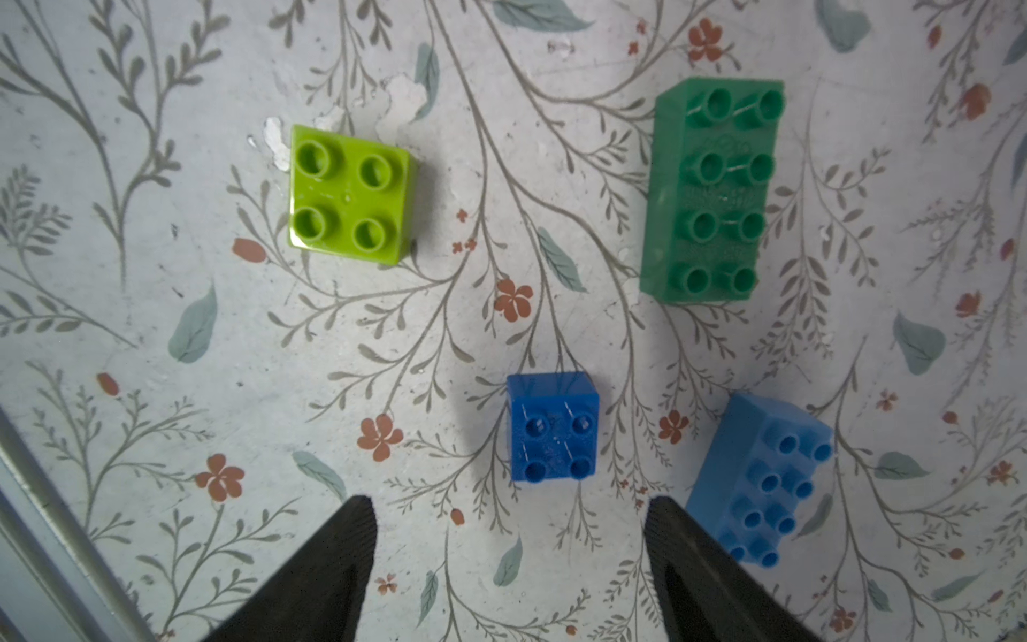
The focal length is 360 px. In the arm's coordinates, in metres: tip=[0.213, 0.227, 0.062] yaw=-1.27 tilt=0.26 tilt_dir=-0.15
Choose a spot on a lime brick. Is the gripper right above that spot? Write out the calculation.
Lime brick: pixel (351, 181)
Going straight down, the gripper lands at: (496, 414)
Offset right in the picture ≈ -0.043 m
Offset up in the picture ≈ 0.082 m
Picture right, in the arm's axes = (cos(yaw), sin(yaw)) = (cos(-1.27), sin(-1.27)) = (0.296, -0.955)
Picture up, in the arm's axes = (-sin(yaw), cos(yaw)) = (0.955, 0.296)
Move = offset right * picture right + offset up * picture up = -0.043 * (0.296, -0.955) + 0.082 * (0.955, 0.296) = (0.066, 0.065) m
New position = tip + move = (0.213, 0.227) + (0.066, 0.065) = (0.279, 0.292) m
Distance to move = sqrt(0.066^2 + 0.065^2) = 0.093 m
Lined up (within 0.02 m)? 0.093 >= 0.02, so no
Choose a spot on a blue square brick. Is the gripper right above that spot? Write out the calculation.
Blue square brick: pixel (554, 399)
Going straight down, the gripper lands at: (496, 414)
Offset right in the picture ≈ 0.018 m
Offset up in the picture ≈ 0.015 m
Picture right, in the arm's axes = (cos(yaw), sin(yaw)) = (cos(-1.27), sin(-1.27)) = (0.296, -0.955)
Picture up, in the arm's axes = (-sin(yaw), cos(yaw)) = (0.955, 0.296)
Move = offset right * picture right + offset up * picture up = 0.018 * (0.296, -0.955) + 0.015 * (0.955, 0.296) = (0.020, -0.013) m
New position = tip + move = (0.213, 0.227) + (0.020, -0.013) = (0.233, 0.214) m
Distance to move = sqrt(0.020^2 + (-0.013)^2) = 0.024 m
Lined up (within 0.02 m)? 0.024 >= 0.02, so no
